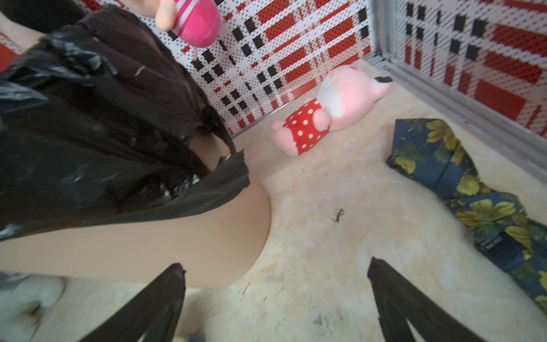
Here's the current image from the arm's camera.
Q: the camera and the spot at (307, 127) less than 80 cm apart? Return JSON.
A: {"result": true}
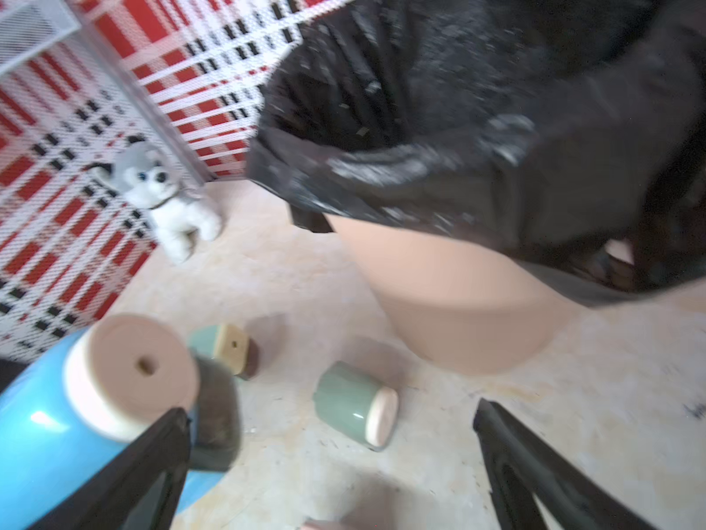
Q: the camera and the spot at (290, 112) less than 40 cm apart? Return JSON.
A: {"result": true}
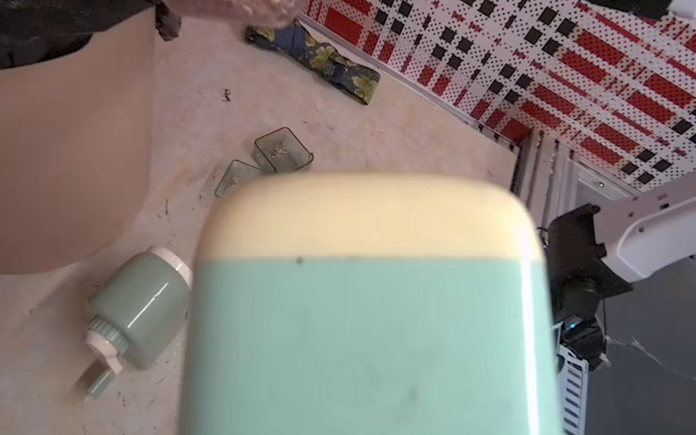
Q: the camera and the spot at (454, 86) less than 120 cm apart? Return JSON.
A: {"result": true}
